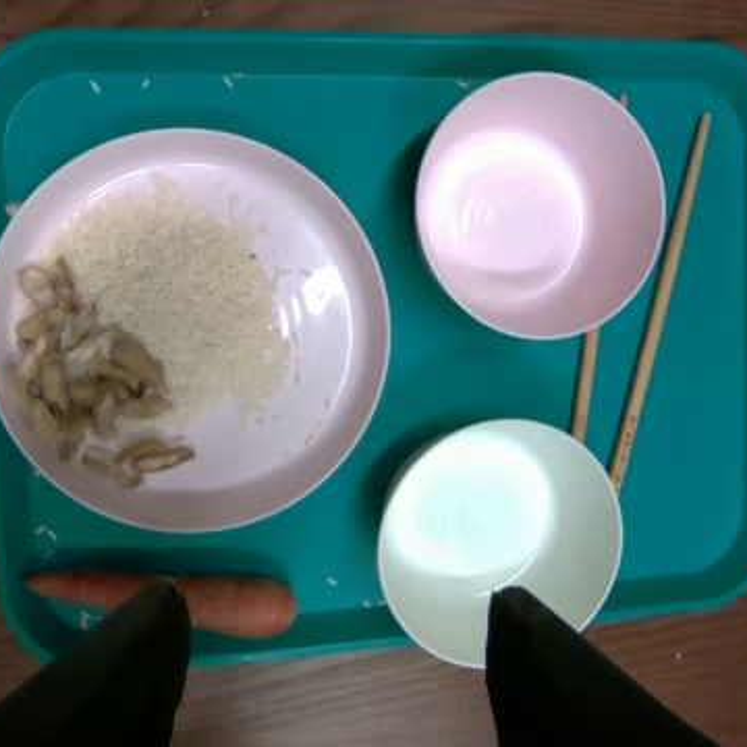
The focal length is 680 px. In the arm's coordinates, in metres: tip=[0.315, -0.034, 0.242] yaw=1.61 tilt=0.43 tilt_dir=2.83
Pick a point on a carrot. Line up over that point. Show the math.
Carrot: at (243, 609)
Spot straight below the gripper: (262, 417)
Error right in the image ~ -0.010 m
Error up in the image ~ -0.090 m
Image right, in the arm's axes = (cos(yaw), sin(yaw)) = (cos(1.61), sin(1.61)) = (-0.039, 0.999)
Image up, in the arm's axes = (-sin(yaw), cos(yaw)) = (-0.999, -0.039)
Move = error right * image right + error up * image up = -0.010 * (-0.039, 0.999) + (-0.090) * (-0.999, -0.039) = (0.090, -0.006) m
Target = tip + move = (0.315, -0.034) + (0.090, -0.006) = (0.405, -0.040) m
Distance to move = sqrt(0.090**2 + (-0.006)**2) = 0.090 m
Already lined up (within 0.02 m)? 0.090 >= 0.02, so no
